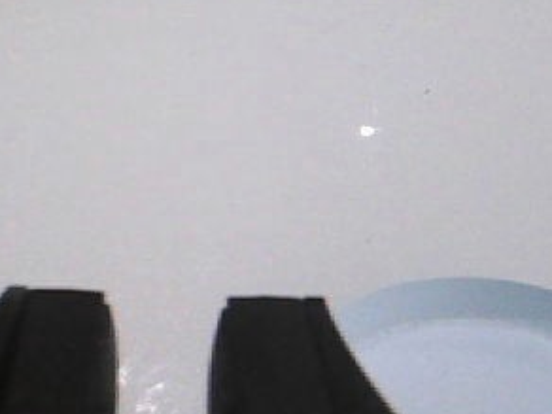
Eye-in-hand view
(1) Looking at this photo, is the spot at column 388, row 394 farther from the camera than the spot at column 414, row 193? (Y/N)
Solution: N.
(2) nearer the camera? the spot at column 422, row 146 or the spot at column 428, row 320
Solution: The spot at column 428, row 320.
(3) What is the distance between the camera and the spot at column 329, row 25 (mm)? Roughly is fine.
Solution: 678 millimetres.
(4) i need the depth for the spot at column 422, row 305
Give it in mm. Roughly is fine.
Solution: 464 millimetres.
